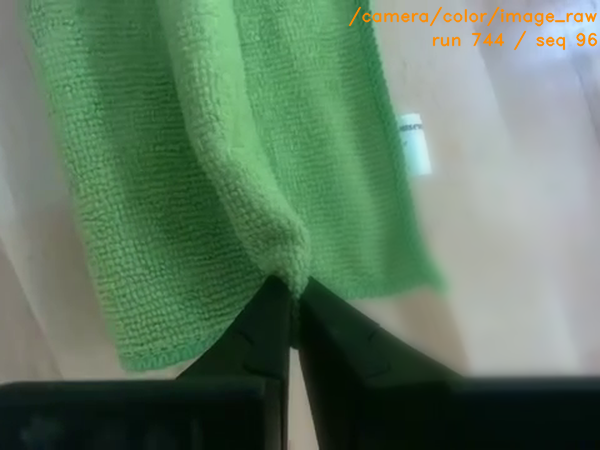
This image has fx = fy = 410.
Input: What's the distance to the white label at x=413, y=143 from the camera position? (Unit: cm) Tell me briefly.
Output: Roughly 14.8 cm from the viewpoint.
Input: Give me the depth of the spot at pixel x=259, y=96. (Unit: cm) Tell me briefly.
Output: The camera is 13.0 cm from the spot at pixel x=259, y=96.
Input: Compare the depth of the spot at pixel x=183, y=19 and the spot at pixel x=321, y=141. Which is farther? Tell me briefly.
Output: The spot at pixel x=321, y=141 is the more distant one.
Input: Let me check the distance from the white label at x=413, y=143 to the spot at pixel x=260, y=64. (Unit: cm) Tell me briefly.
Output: Around 6.0 cm.
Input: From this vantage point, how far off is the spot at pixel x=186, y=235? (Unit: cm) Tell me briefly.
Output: The spot at pixel x=186, y=235 sits about 12.1 cm away.
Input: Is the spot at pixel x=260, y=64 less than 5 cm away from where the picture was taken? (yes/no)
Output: no
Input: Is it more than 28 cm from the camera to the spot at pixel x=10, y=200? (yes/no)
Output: no
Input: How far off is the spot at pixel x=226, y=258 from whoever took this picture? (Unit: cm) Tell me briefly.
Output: Approximately 12.3 cm.
